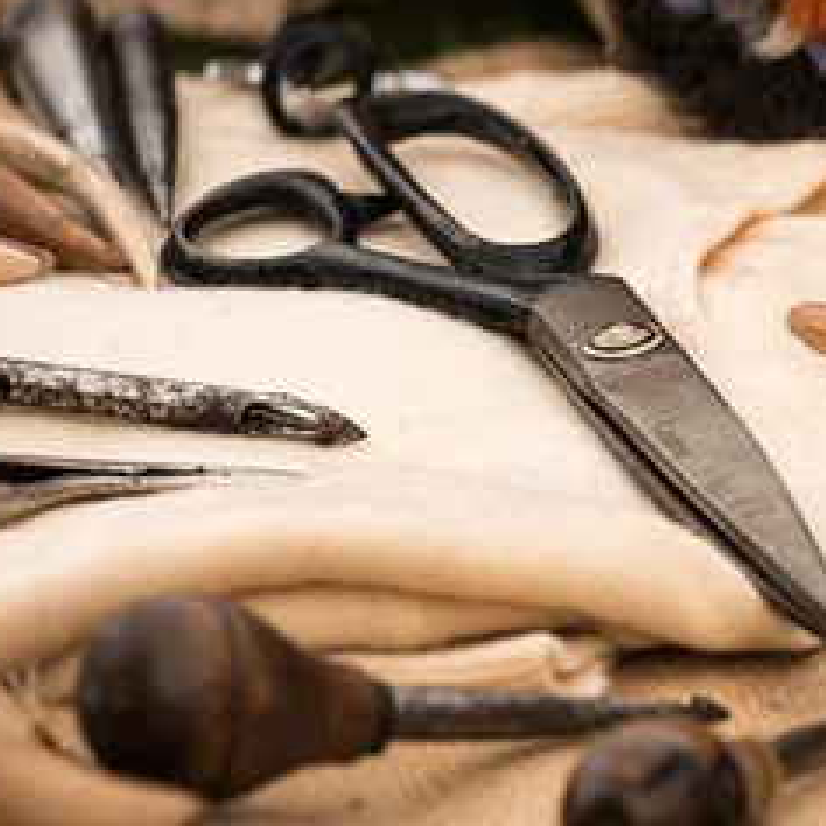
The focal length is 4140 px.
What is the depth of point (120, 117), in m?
1.131
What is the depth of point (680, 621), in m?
0.881
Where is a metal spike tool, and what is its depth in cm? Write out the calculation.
Pixel: (288, 705)
Edges: (78, 691), (715, 719)
Size in the image = sqrt((715 - 78)^2 + (719 - 691)^2) = 638 px
Real size ≈ 12.1 cm
Distance from the camera = focal length * real size / size in the image = 4140 * 12.1 / 638 = 78.5 cm
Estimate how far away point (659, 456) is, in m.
0.924
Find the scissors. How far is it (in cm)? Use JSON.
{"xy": [526, 306], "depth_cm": 99.3}
